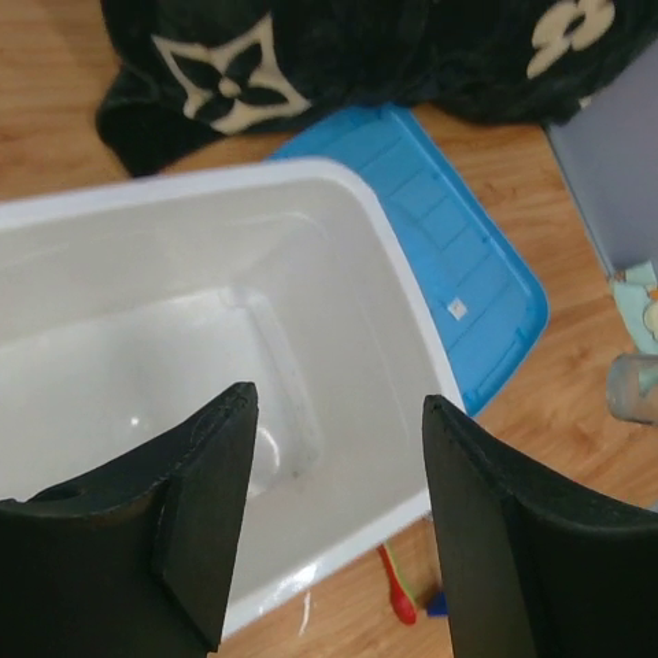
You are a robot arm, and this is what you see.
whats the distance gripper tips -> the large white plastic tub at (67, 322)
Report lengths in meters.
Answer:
0.345 meters
